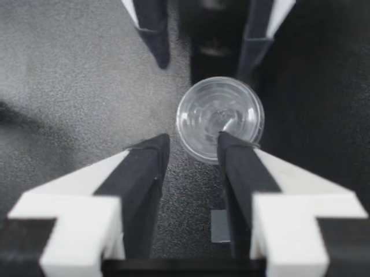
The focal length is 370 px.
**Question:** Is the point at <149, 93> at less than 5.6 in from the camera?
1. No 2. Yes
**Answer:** 1. No

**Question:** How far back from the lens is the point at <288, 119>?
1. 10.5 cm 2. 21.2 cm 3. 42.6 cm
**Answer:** 2. 21.2 cm

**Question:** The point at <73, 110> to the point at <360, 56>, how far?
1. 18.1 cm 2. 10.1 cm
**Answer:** 1. 18.1 cm

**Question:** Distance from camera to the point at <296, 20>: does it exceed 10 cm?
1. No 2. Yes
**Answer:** 2. Yes

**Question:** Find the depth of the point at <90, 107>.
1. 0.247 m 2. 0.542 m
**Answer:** 1. 0.247 m

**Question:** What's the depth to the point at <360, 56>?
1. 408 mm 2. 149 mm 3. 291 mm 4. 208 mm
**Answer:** 4. 208 mm

